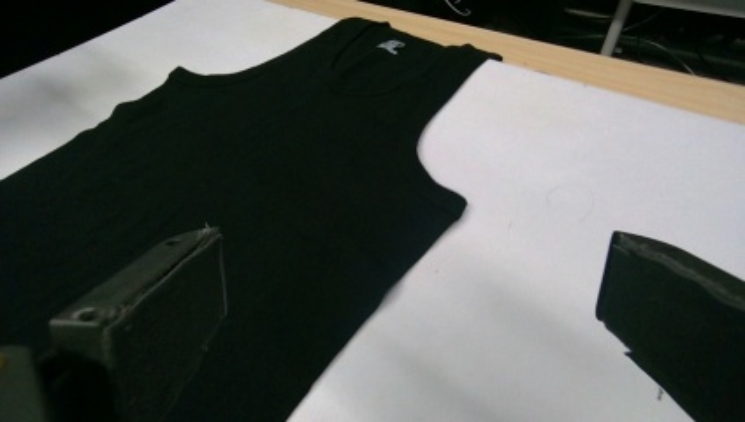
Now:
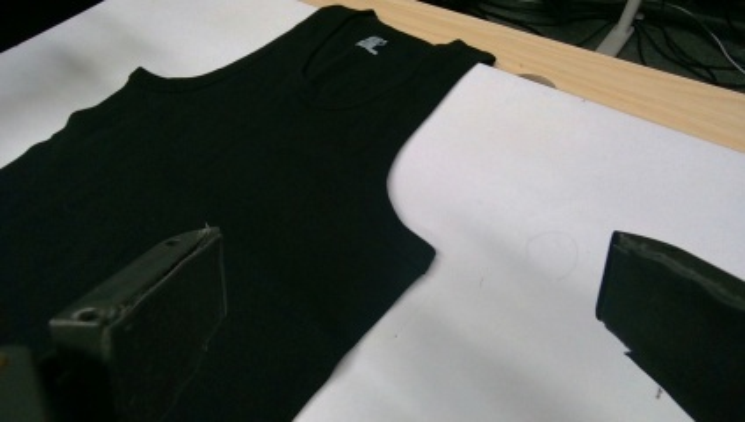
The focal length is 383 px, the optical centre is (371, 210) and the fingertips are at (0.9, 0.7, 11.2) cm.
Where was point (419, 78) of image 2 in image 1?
[436, 71]
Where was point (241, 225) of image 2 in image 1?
[284, 188]
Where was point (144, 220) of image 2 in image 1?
[193, 187]
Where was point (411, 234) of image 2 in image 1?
[443, 190]
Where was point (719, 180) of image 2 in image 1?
[713, 143]
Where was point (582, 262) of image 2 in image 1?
[597, 208]
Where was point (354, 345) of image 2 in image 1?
[400, 278]
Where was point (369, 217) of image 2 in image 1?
[404, 177]
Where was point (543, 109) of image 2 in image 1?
[550, 93]
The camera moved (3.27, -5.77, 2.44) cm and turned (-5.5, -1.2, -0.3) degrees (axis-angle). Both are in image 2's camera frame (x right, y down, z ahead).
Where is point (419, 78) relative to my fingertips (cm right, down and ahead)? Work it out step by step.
In image 1: (436, 71)
Lens distortion: small
Corrected for the turn = (436, 71) rotated by (5.5, 1.2, 0.3) degrees = (448, 27)
Shift in y = 27 - 78 = -51 px
Pixels from centre = 27 - 210 = -183 px
Depth = (focal length · move down - pixels from centre · move ahead) / shift = (383 · (-5.77) - (-183) · 2.44) / (-51) = (-2209.91 - (-446.52)) / (-51) = -1763.39 / (-51) = 34.6 cm
Right of the camera = (x - centre x) · depth / focal length = (419 - 371) · 34.6 / 383 = 4.3 cm
Down from the camera = (y - centre y) · depth / focal length = (78 - 210) · 34.6 / 383 = -11.9 cm
Offset = (right, down, depth) - fingertips = (4.3, -11.9, 34.6) - (0.9, 0.7, 11.2) = (3.4, -12.6, 23.4) cm
If I closed now, would that point be between the fingertips? no
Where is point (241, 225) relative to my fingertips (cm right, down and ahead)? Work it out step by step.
In image 1: (284, 188)
Lens distortion: small
Corrected for the turn = (284, 188) rotated by (5.5, 1.2, 0.3) degrees = (292, 151)
Shift in y = 151 - 225 = -74 px
Pixels from centre = 151 - 210 = -59 px
Depth = (focal length · move down - pixels from centre · move ahead) / shift = (383 · (-5.77) - (-59) · 2.44) / (-74) = (-2209.91 - (-143.96)) / (-74) = -2065.95 / (-74) = 27.9 cm
Right of the camera = (x - centre x) · depth / focal length = (241 - 371) · 27.9 / 383 = -9.5 cm
Down from the camera = (y - centre y) · depth / focal length = (225 - 210) · 27.9 / 383 = 1.1 cm
Offset = (right, down, depth) - fingertips = (-9.5, 1.1, 27.9) - (0.9, 0.7, 11.2) = (-10.4, 0.4, 16.7) cm
If I closed now, would that point be between the fingertips? no
